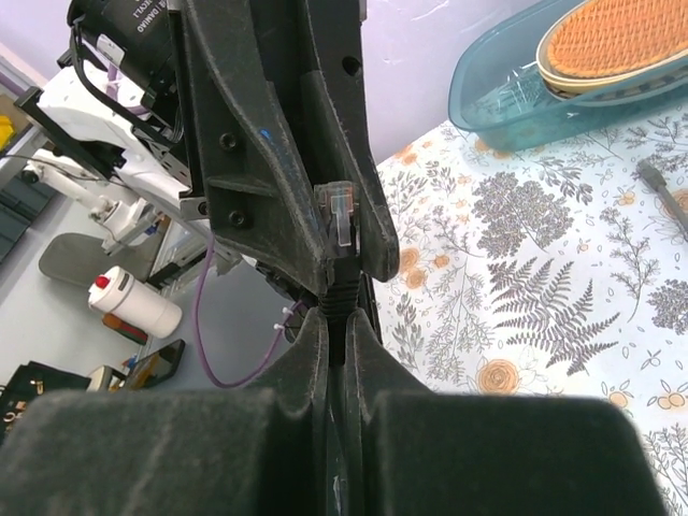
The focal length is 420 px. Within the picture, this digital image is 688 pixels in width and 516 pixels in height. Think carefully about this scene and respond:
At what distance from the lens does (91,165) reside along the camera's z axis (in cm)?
45.1

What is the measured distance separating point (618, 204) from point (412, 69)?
41.2cm

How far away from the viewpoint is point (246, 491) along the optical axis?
0.033 m

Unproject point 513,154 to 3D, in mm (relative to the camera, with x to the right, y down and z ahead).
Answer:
(226, -145, 562)

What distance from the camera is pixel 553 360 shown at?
14.78 inches

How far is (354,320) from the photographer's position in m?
0.126

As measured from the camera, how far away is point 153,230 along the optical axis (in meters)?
1.343

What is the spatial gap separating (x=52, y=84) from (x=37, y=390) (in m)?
1.798

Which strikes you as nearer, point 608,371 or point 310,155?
point 310,155

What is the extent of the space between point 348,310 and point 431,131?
64.8 centimetres

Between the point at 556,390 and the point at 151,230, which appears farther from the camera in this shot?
the point at 151,230

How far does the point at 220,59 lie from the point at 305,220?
0.209ft

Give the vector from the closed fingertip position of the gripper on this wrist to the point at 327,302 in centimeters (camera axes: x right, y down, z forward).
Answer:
(-0.4, -0.7, -2.0)

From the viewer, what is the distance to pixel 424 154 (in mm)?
690

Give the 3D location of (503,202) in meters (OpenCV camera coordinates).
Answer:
(0.197, -0.075, 0.522)

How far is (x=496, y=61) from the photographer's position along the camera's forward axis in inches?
25.62

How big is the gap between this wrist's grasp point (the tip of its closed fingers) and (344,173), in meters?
0.050

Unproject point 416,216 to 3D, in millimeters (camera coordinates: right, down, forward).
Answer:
(104, -67, 611)

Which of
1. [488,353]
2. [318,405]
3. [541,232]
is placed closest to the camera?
[318,405]

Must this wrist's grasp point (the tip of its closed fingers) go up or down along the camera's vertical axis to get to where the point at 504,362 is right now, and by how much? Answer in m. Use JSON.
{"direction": "down", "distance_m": 0.077}

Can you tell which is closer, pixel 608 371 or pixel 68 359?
pixel 608 371

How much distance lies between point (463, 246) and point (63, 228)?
2.628 meters

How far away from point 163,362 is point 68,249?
183.9cm

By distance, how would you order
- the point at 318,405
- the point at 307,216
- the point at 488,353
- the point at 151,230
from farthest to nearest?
the point at 151,230 > the point at 488,353 > the point at 307,216 > the point at 318,405

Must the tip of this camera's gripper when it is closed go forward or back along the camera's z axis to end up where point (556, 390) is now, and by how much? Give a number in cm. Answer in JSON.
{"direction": "forward", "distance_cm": 21.1}

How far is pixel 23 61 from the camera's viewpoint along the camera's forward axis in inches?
25.96

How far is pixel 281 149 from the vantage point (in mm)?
124
